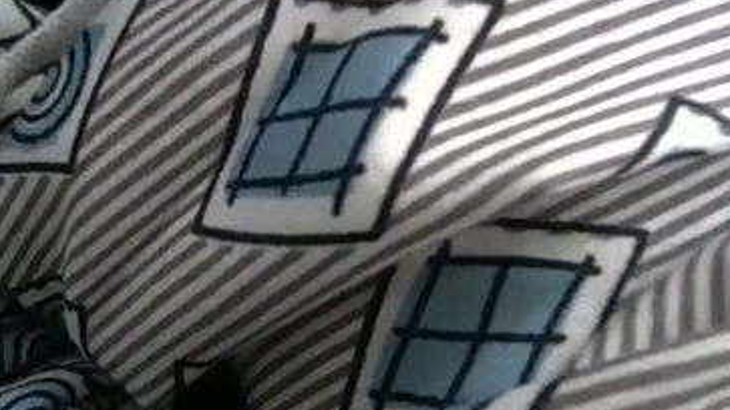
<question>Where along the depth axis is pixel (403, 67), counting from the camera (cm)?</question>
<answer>Roughly 6.2cm.</answer>
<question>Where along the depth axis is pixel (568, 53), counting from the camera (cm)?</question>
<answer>Roughly 6.4cm.</answer>
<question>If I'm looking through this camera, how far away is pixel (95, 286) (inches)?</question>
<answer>Roughly 2.8in.</answer>
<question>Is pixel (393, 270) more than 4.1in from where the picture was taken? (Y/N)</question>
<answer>N.</answer>
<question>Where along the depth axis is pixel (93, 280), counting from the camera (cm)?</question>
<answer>Roughly 7.0cm.</answer>
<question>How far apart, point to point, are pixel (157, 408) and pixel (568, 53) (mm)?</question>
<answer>Roughly 56mm.</answer>
